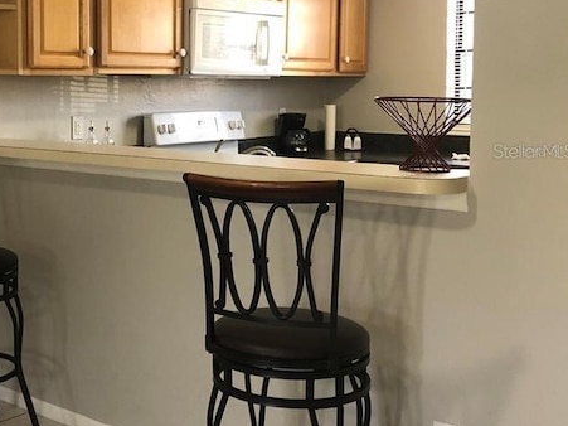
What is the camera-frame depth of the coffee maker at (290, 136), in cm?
527.3
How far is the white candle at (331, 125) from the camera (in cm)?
547.7
